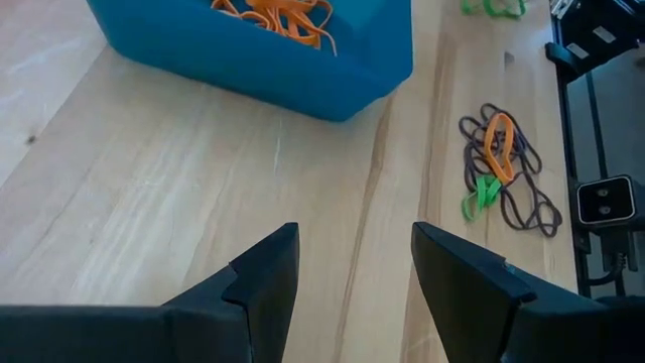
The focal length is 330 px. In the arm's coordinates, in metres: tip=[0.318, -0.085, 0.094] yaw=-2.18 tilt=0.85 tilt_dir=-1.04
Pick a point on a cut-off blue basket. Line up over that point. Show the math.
Cut-off blue basket: pixel (173, 34)
Going straight down, the gripper lands at: (270, 276)
Gap right in the image ≈ -0.074 m
Gap up in the image ≈ 0.114 m
Image right, in the arm's axes = (cos(yaw), sin(yaw)) = (cos(-2.18), sin(-2.18)) = (-0.572, -0.820)
Image up, in the arm's axes = (-sin(yaw), cos(yaw)) = (0.820, -0.572)
Move = gap right × image right + gap up × image up = -0.074 × (-0.572, -0.820) + 0.114 × (0.820, -0.572) = (0.136, -0.005) m
New position = tip + move = (0.318, -0.085) + (0.136, -0.005) = (0.454, -0.090) m
Distance to move = √(0.136² + (-0.005)²) = 0.136 m
Lined up before the move (within 0.02 m)? 0.136 ≥ 0.02, so no
